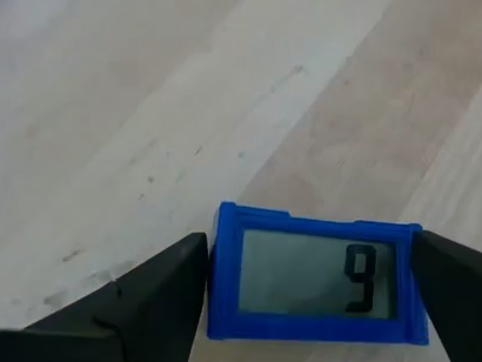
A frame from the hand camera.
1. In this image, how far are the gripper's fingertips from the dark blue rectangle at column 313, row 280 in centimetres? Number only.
1.0
